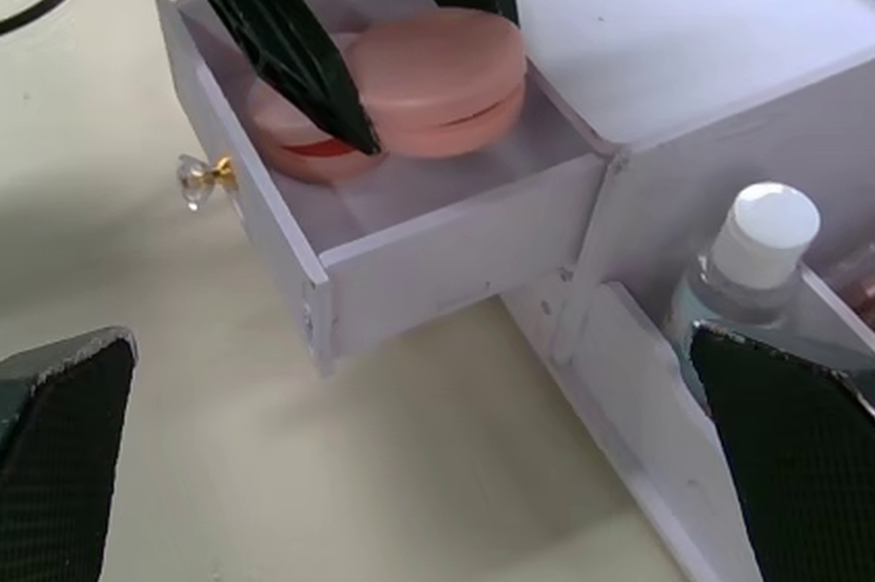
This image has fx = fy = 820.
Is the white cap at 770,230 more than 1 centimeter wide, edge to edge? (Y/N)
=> Y
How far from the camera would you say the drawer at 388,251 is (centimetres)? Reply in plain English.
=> Around 22.0 centimeters.
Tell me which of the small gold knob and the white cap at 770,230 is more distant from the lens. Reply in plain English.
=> The small gold knob is further away.
